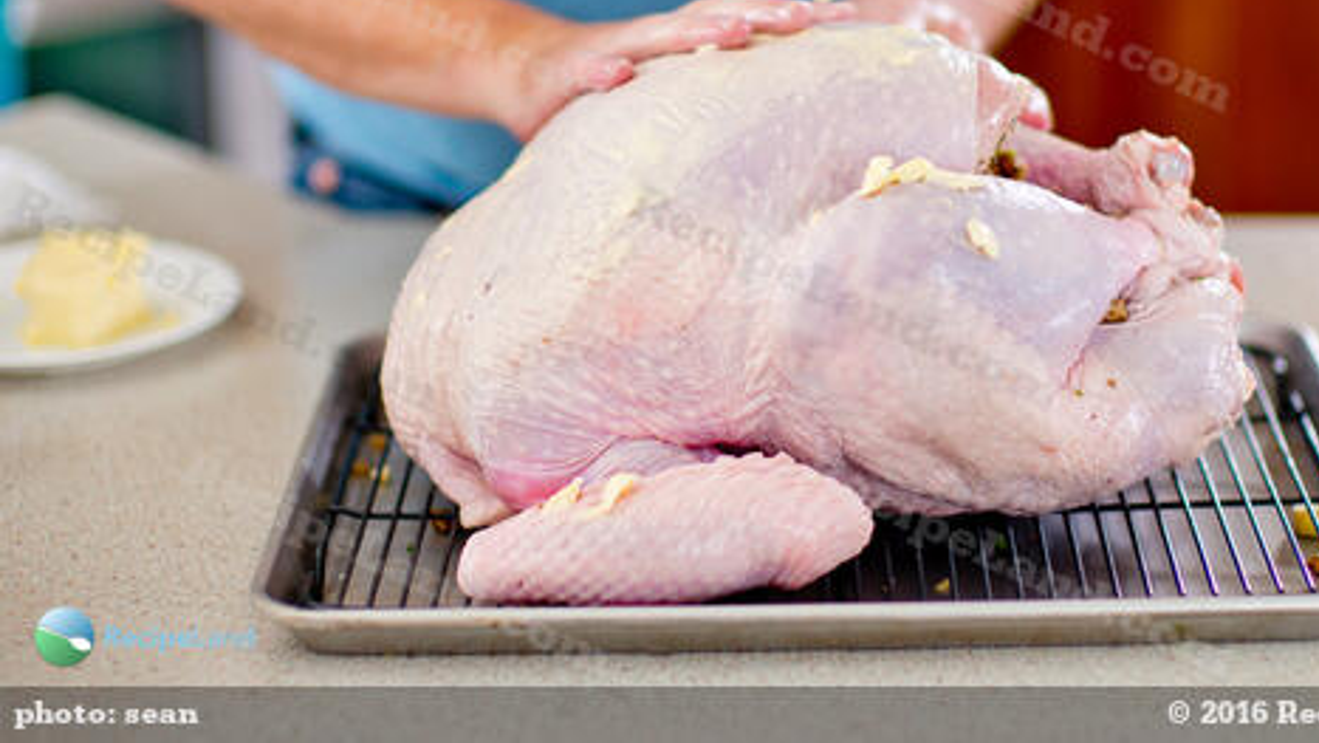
<question>What's the 3D distance the metal baking sheet at column 916, row 572 to the raw whole turkey at column 800, row 323?</question>
<answer>around 10.4 cm</answer>
<question>how far the spot at pixel column 1080, row 425 from the spot at pixel column 108, row 473</question>
<answer>around 40.3 cm</answer>
<question>Give me the depth of the metal baking sheet.</question>
<answer>around 110.2 cm</answer>
<question>From where this photo was taken, how far away is the raw whole turkey?</question>
<answer>around 110.0 cm</answer>
<question>depth of the spot at pixel column 797, row 444</question>
<answer>around 112.9 cm</answer>
<question>Depth of the spot at pixel column 1150, row 569 from the viewer?</question>
<answer>around 109.9 cm</answer>
